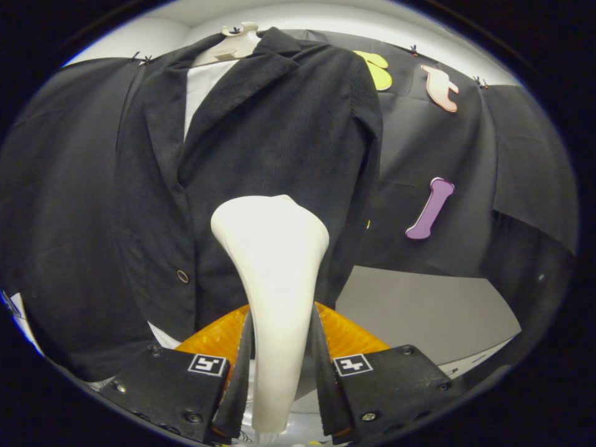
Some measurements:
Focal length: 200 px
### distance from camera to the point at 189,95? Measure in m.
0.193 metres

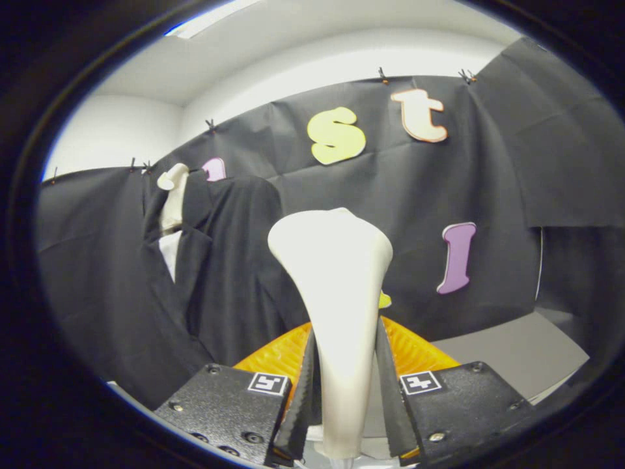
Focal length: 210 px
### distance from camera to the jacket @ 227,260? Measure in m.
0.299 metres

